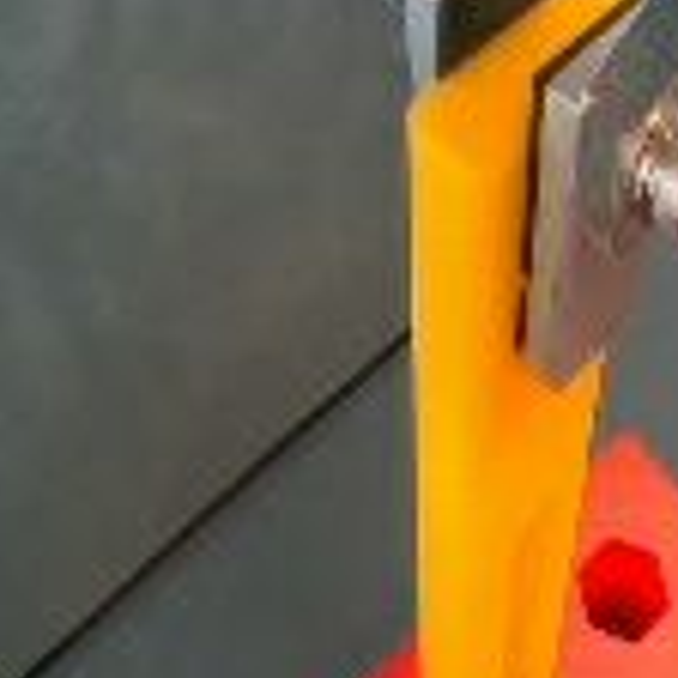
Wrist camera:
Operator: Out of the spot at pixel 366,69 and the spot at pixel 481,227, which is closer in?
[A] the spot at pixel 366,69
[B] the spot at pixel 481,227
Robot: [B]
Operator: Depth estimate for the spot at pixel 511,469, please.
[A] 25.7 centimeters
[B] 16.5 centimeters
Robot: [B]
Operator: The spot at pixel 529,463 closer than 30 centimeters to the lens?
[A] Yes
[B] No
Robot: [A]
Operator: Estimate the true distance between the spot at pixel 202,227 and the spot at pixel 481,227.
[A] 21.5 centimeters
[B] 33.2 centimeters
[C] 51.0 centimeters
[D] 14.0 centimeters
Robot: [B]
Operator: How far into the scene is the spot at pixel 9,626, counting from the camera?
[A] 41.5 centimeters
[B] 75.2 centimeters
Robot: [A]
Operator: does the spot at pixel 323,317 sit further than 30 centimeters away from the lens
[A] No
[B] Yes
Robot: [B]
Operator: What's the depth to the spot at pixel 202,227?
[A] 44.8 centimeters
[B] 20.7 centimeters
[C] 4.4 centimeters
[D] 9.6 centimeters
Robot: [A]
